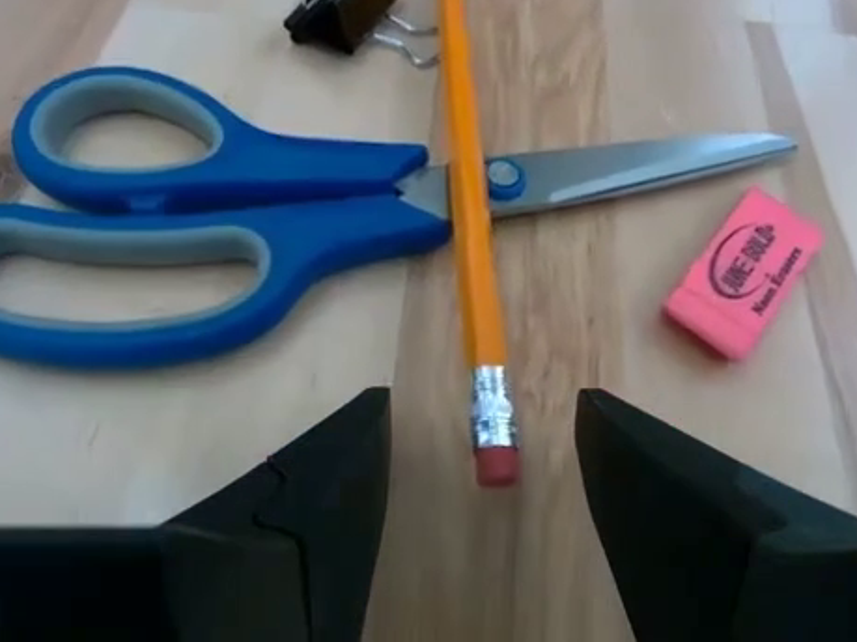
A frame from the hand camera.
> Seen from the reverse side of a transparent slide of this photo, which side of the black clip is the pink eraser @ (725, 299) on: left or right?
left
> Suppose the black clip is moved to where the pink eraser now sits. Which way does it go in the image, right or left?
right
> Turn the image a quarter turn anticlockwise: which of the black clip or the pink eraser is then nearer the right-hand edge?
the pink eraser
